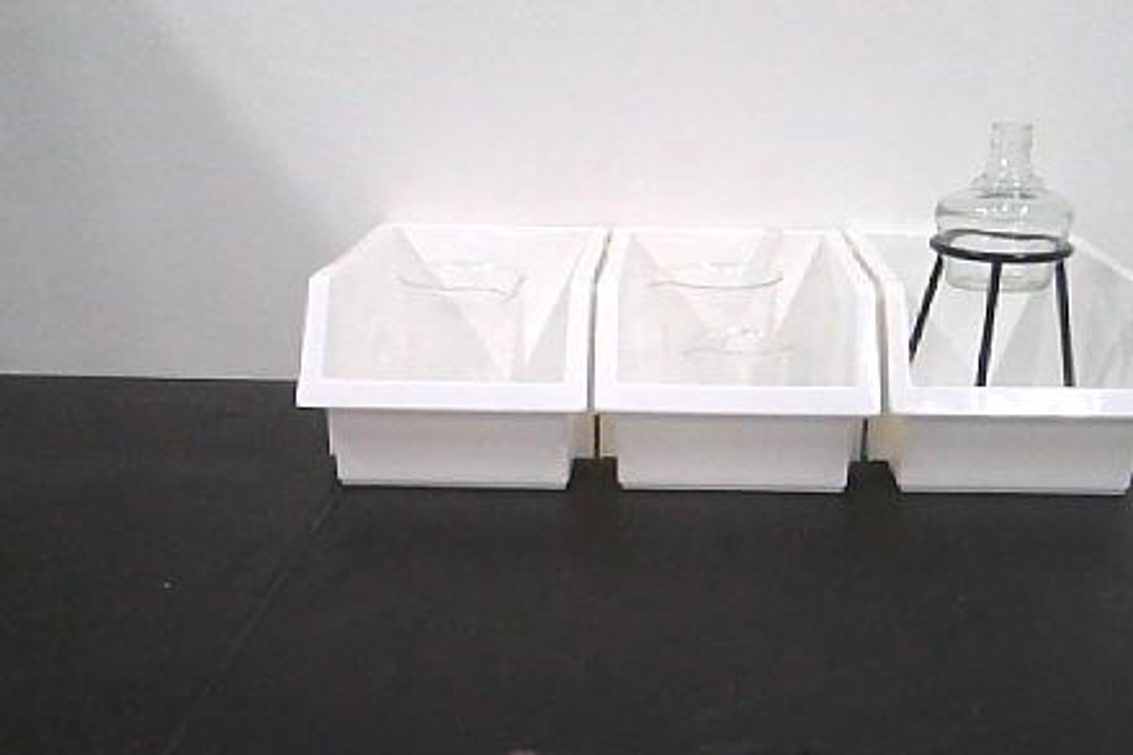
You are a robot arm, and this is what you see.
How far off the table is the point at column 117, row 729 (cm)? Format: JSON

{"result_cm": 0.0}

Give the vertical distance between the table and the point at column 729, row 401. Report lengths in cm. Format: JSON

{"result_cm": 5.8}

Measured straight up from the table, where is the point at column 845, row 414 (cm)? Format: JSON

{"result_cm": 5.3}

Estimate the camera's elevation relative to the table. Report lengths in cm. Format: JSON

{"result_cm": 25.5}

